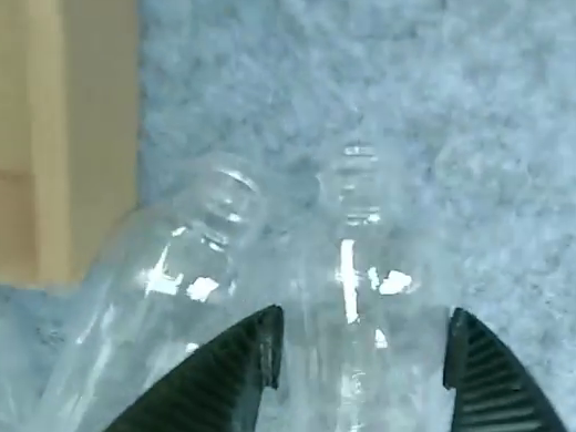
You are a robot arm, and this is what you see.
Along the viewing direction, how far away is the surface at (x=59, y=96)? Around 3.4 inches.
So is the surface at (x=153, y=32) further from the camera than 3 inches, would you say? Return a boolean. True
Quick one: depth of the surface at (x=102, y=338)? Around 6.3 inches.
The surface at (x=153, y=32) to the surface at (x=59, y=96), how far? Around 1.6 inches.
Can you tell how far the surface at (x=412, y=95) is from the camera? Around 4.6 inches.
